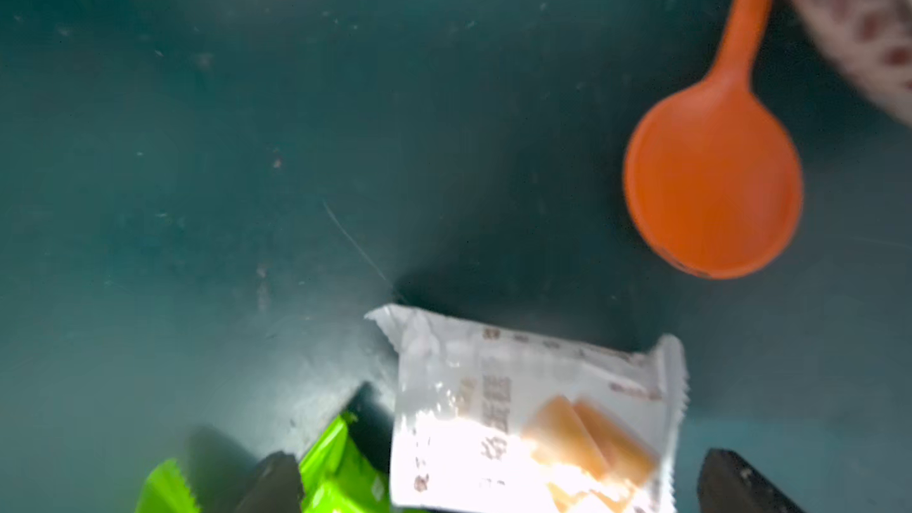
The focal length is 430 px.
Suppose the orange spoon at (713,189) and the white biscuit-printed packet at (536,425) trade spots. Would the orange spoon at (713,189) then be the one farther left in the image?
yes
Someone behind the camera has a finger on the orange spoon at (713,189). Should I tell them to slide it left or right to reach the white biscuit-printed packet at (536,425)?
left
Treated as a south-up map, would the white biscuit-printed packet at (536,425) lie to the north of the orange spoon at (713,189)?
yes
